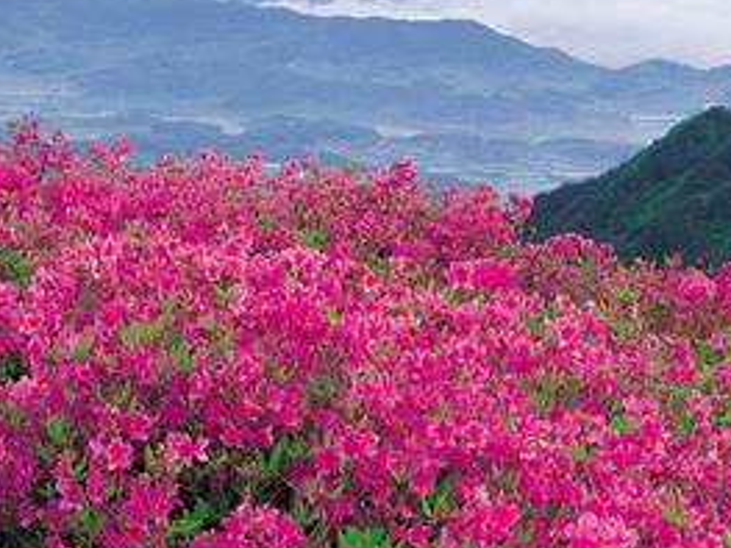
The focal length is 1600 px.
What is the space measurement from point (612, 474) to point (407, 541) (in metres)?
0.85

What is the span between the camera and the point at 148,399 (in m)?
4.84

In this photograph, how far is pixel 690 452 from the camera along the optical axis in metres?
5.35

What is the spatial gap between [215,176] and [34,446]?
20.5 feet

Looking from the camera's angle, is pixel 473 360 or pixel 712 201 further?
pixel 712 201

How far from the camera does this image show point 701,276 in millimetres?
9726

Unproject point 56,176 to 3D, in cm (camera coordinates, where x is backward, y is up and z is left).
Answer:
(-1086, 64, 203)

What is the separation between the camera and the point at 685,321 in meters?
9.29

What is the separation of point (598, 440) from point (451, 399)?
0.55m

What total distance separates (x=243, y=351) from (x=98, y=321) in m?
0.68

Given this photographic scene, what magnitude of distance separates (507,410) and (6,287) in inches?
77.9

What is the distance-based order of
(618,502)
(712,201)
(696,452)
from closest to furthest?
(618,502)
(696,452)
(712,201)

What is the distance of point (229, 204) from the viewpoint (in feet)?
31.5

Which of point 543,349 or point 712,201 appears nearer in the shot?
point 543,349

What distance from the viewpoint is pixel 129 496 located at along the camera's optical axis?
4.47 m

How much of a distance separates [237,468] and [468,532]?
2.37 ft

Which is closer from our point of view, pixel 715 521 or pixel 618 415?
pixel 715 521

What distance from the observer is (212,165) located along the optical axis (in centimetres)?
1120

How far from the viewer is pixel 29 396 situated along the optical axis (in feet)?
16.0

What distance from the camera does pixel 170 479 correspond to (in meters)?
4.44

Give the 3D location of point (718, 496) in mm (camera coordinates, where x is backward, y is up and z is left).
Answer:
(-5098, -724, -1146)

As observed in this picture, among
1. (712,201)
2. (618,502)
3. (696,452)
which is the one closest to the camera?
(618,502)

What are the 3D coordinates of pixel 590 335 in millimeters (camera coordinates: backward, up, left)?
(-7042, -272, -1002)
